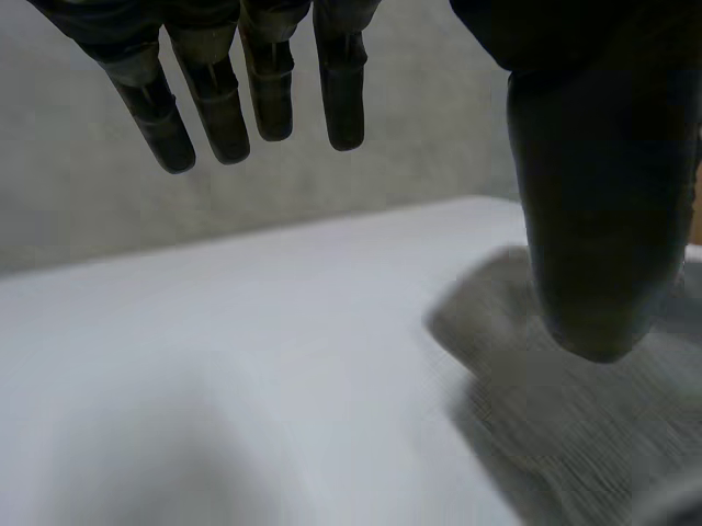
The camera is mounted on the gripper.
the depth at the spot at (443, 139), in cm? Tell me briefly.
Somewhere near 87.4 cm.
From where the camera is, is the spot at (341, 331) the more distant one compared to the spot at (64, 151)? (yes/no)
no
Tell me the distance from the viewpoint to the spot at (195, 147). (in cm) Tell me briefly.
62.0 cm or so.
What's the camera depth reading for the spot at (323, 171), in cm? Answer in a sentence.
I'd estimate 75.0 cm.
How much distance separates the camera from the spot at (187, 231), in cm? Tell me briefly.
65.4 cm, roughly.
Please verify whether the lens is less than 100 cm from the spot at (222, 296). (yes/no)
yes
